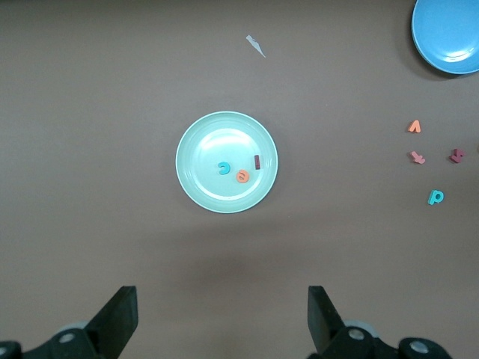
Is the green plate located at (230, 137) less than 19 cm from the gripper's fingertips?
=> No
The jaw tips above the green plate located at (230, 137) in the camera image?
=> No
